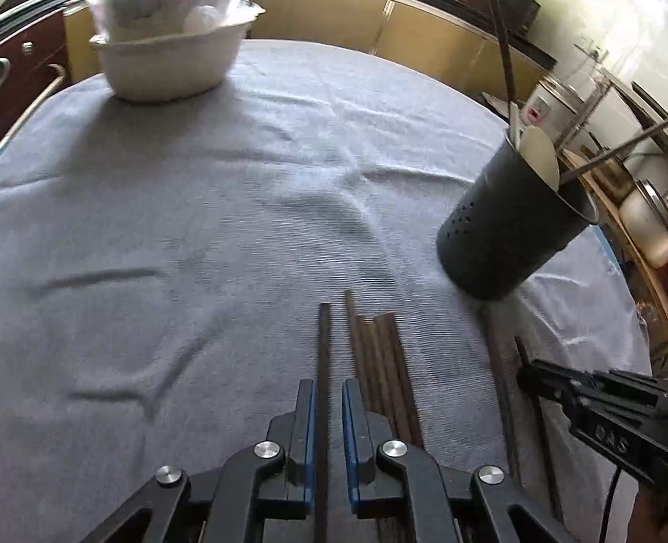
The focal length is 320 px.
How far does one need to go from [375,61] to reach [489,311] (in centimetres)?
48.6

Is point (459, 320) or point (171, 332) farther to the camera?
point (459, 320)

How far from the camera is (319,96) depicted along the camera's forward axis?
321mm

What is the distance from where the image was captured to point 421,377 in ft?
0.544

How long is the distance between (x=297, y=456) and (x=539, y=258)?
18.0cm

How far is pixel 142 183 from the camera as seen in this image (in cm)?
19.3

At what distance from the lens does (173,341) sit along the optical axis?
0.465ft

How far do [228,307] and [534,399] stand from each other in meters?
0.211

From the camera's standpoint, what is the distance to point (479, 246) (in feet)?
0.609

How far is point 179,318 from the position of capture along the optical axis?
0.149m

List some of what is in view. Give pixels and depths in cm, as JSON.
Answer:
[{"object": "dark chopstick", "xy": [325, 346], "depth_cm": 16.2}, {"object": "black utensil holder", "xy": [511, 228], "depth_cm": 16.3}, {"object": "white spoon", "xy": [543, 154], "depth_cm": 12.7}]

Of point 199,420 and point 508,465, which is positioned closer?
point 199,420

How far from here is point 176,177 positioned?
203 mm

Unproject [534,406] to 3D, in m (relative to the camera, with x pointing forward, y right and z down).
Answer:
(0.174, 0.143, 0.090)

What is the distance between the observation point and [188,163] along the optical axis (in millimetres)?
214

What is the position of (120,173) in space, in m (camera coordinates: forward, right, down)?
(0.194, -0.162, -0.081)

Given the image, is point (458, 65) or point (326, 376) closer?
point (326, 376)

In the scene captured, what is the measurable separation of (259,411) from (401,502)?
0.095 m
